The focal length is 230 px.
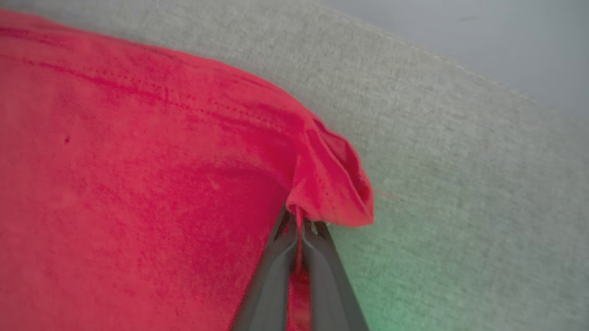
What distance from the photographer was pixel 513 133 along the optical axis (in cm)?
10.2

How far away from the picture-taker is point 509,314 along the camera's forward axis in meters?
0.10

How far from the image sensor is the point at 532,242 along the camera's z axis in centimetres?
9.9

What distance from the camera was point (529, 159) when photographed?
0.331ft

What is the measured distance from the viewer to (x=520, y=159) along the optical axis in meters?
0.10

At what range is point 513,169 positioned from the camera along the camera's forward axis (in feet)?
0.33

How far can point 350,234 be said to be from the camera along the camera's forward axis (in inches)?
3.67

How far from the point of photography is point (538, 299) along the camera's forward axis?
96mm

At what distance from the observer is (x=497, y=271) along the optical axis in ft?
0.32
